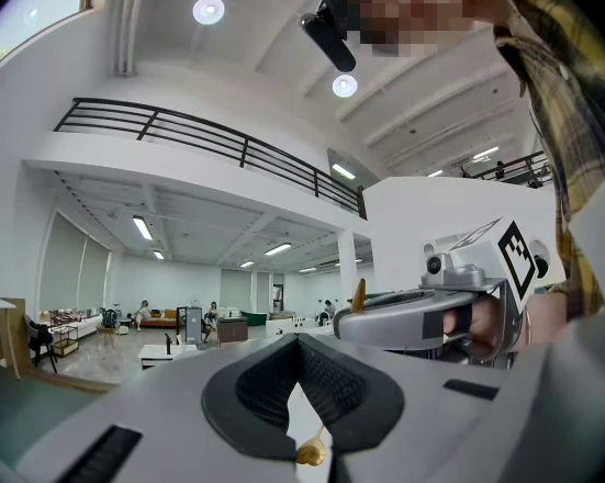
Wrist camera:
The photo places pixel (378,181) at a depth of 596 cm.
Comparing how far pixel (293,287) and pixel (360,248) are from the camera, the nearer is pixel (360,248).
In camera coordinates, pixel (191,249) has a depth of 462 cm.
